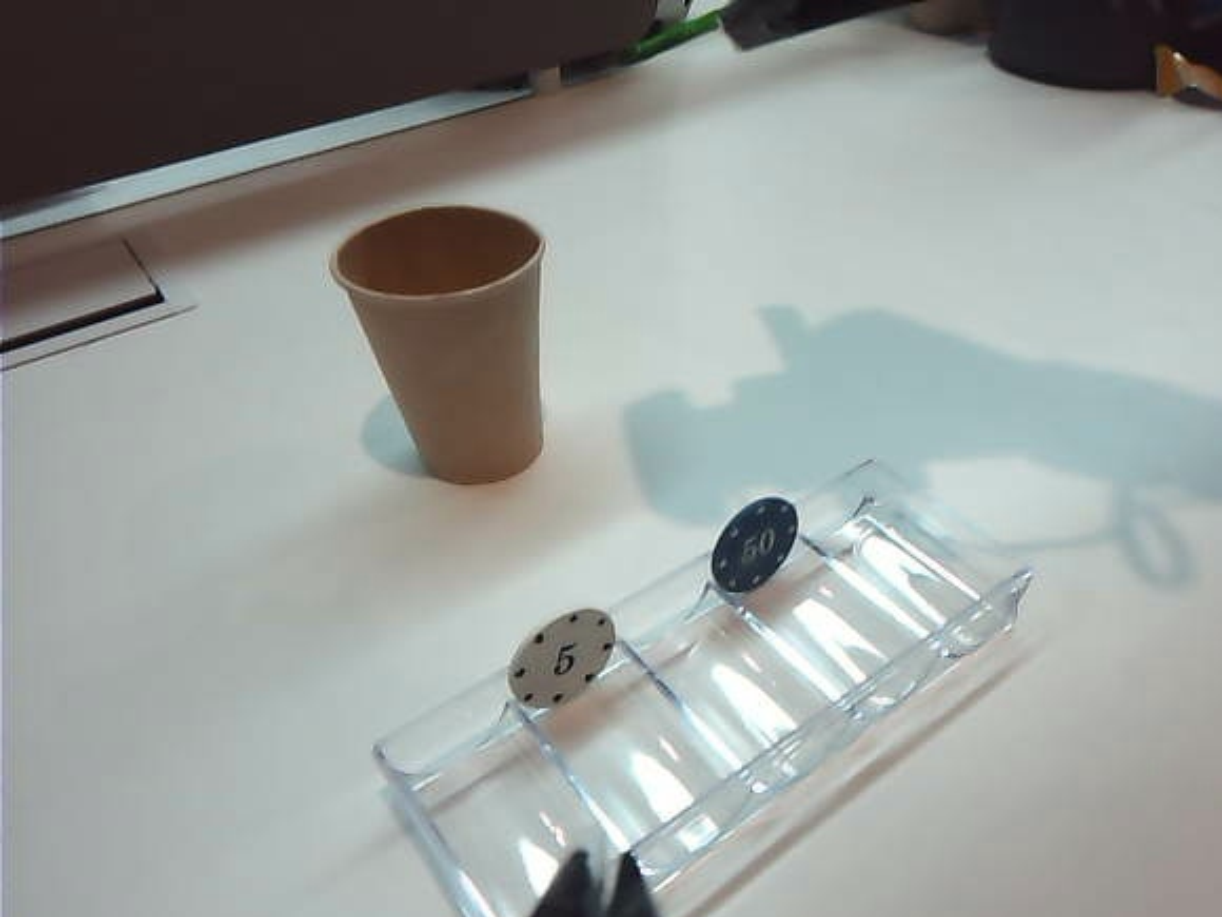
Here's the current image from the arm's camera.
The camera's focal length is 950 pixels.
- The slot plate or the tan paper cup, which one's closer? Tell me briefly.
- Looks like the tan paper cup.
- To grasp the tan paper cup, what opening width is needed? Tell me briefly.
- Something like 6.1cm.
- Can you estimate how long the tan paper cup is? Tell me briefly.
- around 10.8cm
